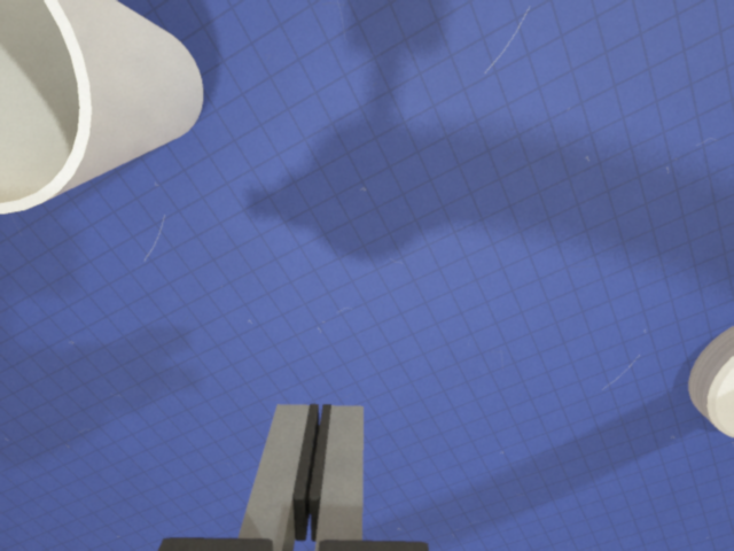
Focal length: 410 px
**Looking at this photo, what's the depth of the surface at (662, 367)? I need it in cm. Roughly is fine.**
Around 28 cm.

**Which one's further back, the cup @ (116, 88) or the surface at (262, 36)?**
The surface at (262, 36) sits farther back.

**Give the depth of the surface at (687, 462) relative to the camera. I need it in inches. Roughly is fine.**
Estimated at 12 in.

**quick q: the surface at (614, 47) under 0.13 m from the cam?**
nope

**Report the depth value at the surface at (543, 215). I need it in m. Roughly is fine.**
It's about 0.24 m away.

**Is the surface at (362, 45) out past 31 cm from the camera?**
nope

